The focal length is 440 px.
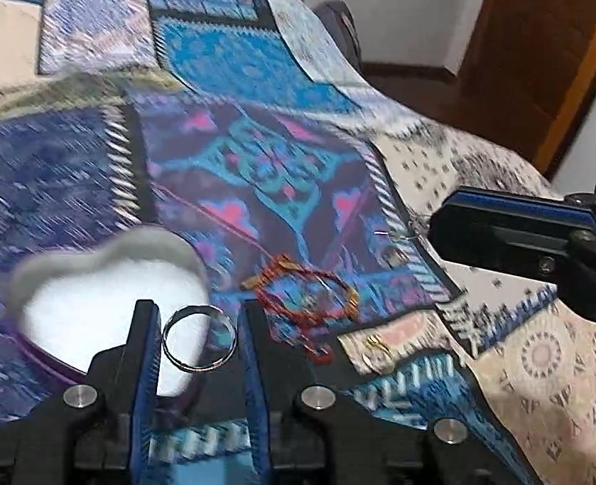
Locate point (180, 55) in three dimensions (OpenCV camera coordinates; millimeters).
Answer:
(-160, -266, 563)

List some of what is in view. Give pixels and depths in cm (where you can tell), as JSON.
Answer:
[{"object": "orange-red cord bracelet", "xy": [303, 298]}, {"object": "thin silver ring", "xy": [200, 338]}, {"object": "heart-shaped box", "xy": [87, 308], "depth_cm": 18.3}, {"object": "patchwork bedspread", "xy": [72, 188], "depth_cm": 25.2}]

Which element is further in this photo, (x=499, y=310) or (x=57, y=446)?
(x=499, y=310)

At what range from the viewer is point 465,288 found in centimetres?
30.3

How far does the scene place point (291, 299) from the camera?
0.260 m

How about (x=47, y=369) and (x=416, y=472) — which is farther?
(x=47, y=369)

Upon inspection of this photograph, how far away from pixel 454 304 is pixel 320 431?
246 mm

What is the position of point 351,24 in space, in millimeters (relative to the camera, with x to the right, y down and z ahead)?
(238, -813, 1517)

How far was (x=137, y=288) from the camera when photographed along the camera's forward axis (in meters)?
0.202

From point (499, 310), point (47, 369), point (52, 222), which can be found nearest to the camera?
point (47, 369)

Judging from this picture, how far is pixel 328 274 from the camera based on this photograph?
285 millimetres

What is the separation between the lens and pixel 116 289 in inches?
7.73

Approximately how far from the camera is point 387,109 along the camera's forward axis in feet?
1.888

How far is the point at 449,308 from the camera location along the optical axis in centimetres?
29.5

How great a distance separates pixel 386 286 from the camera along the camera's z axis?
0.296m

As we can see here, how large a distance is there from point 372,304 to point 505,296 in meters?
0.100

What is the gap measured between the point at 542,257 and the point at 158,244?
6.96 inches

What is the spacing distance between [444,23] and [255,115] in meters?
2.041
